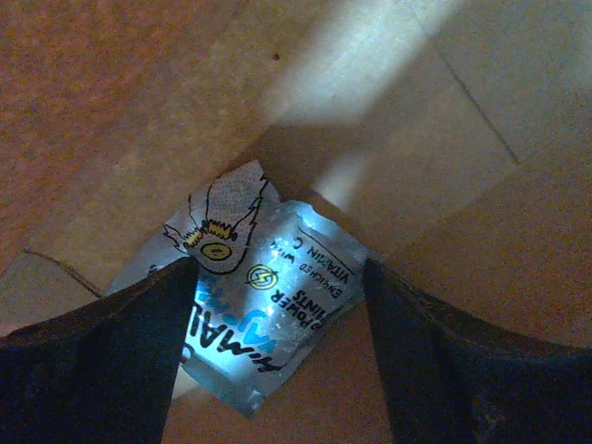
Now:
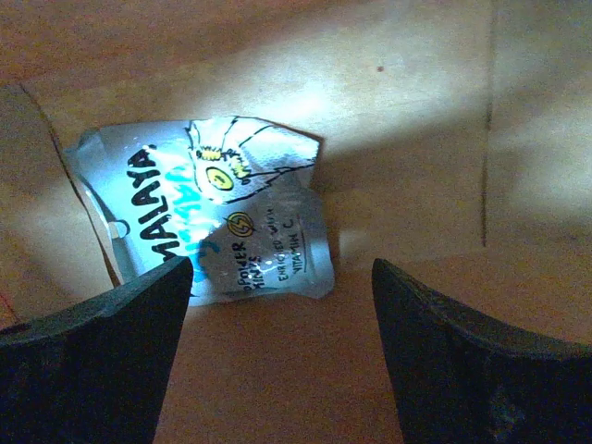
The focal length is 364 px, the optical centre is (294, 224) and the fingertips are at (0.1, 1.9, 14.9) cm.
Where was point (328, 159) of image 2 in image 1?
[277, 164]
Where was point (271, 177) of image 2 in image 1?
[251, 217]
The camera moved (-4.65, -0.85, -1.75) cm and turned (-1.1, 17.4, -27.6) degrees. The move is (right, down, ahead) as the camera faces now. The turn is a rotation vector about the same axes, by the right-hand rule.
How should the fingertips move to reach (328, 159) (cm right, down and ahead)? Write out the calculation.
Same point in image 1: (277, 164)
Lens distortion: small
Without the rotation = (277, 164) rotated by (1.1, -17.4, 27.6) degrees = (199, 126)
Shift in x = 199 − 328 = -129 px
Pixels from centre = 199 − 294 = -95 px
Depth = (focal length × move right − pixels from centre × move ahead) / shift = (364 × (-4.65) − (-95) × (-1.75)) / (-129) = (-1692.6 − 166.25) / (-129) = -1858.85 / (-129) = 14.4 cm
Right of the camera = (x − centre x) × depth / focal length = (328 − 294) × 14.4 / 364 = 1.3 cm
Down from the camera = (y − centre y) × depth / focal length = (159 − 224) × 14.4 / 364 = -2.6 cm
From the fingertips = (right, down, depth) − fingertips = (1.3, -2.6, 14.4) − (0.1, 1.9, 14.9) = (1.2, -4.5, -0.5) cm
Would closing now pinch that exact spot? no
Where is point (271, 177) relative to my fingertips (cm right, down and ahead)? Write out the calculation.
Same point in image 1: (251, 217)
Lens distortion: small
Without the rotation = (251, 217) rotated by (1.1, -17.4, 27.6) degrees = (146, 161)
Shift in x = 146 − 271 = -125 px
Pixels from centre = 146 − 294 = -148 px
Depth = (focal length × move right − pixels from centre × move ahead) / shift = (364 × (-4.65) − (-148) × (-1.75)) / (-125) = (-1692.6 − 259) / (-125) = -1951.6 / (-125) = 15.6 cm
Right of the camera = (x − centre x) × depth / focal length = (271 − 294) × 15.6 / 364 = -1.0 cm
Down from the camera = (y − centre y) × depth / focal length = (177 − 224) × 15.6 / 364 = -2.0 cm
From the fingertips = (right, down, depth) − fingertips = (-1.0, -2.0, 15.6) − (0.1, 1.9, 14.9) = (-1.1, -3.9, 0.7) cm
Would closing now pinch that exact spot? no
